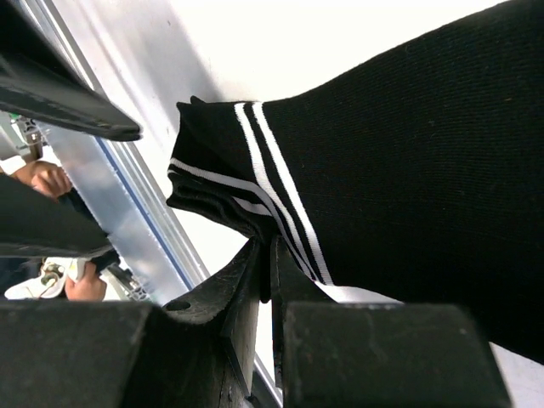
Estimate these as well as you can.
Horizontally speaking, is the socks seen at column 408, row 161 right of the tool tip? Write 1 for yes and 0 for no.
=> 1
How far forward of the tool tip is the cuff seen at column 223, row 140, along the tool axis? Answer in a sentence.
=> Along the tool axis, the cuff seen at column 223, row 140 sits beyond the tool tip by 1.0 inches.
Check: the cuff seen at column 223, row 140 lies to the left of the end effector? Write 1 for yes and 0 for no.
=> 1
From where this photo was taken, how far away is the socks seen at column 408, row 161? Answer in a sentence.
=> The distance between the lens and the socks seen at column 408, row 161 is 3.3 inches.
